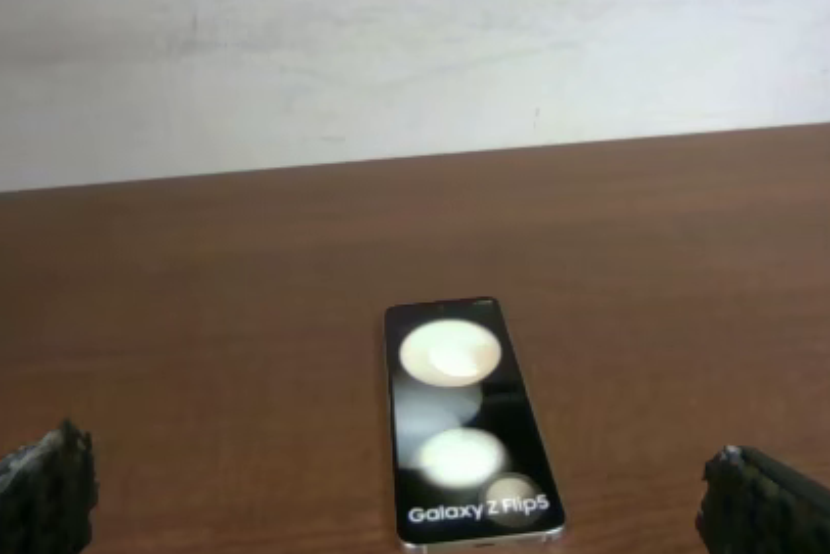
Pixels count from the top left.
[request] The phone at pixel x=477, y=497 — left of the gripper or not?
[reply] no
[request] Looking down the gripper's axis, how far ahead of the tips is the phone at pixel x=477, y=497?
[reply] about 13.9 cm
